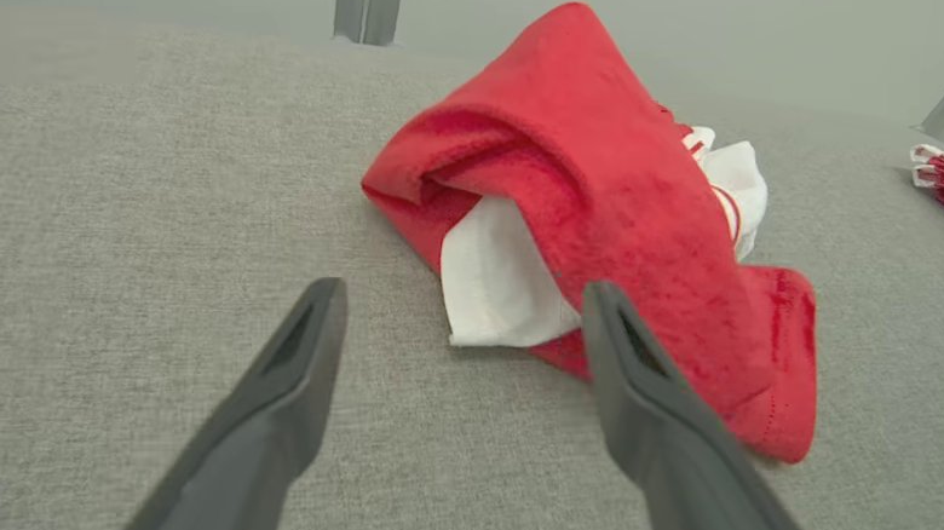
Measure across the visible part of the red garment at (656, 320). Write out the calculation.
Actual span ≈ 17.7 cm
Edge pixels: (464, 84), (765, 454)
Span in pixels = √((765 − 464)² + (454 − 84)²) = 477 px
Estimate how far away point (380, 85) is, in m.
0.370
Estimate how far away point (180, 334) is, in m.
0.204
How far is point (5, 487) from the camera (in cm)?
16.0
